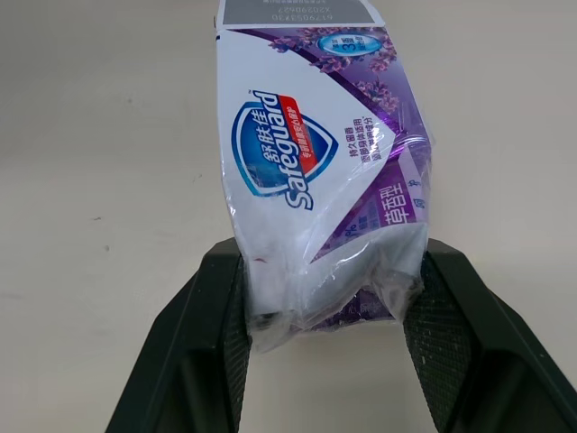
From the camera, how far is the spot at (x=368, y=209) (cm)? roughly 7.9 centimeters
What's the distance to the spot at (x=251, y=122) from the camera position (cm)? roughly 9.1 centimeters
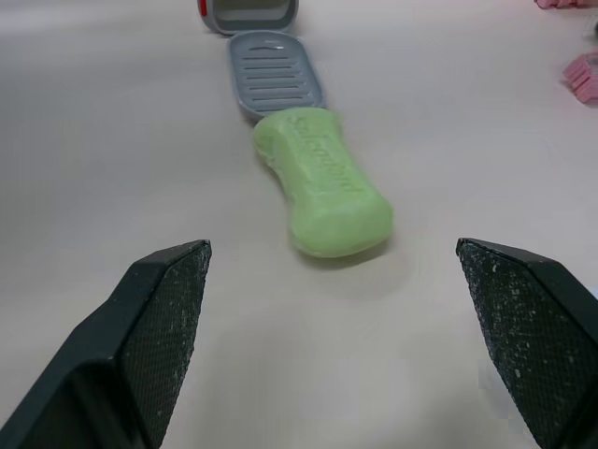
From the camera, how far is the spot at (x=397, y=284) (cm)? roughly 15.9 centimeters
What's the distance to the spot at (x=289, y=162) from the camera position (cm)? roughly 18.2 centimeters
